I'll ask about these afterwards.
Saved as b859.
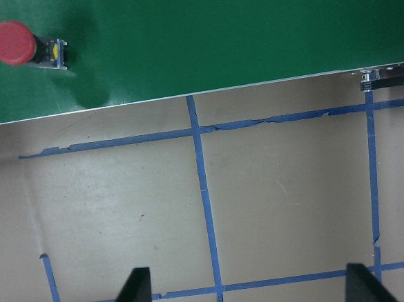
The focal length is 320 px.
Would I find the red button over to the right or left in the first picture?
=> left
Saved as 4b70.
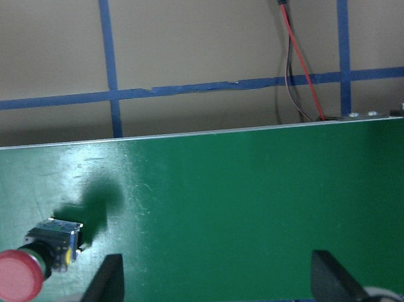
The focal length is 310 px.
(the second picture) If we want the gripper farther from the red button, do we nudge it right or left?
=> right
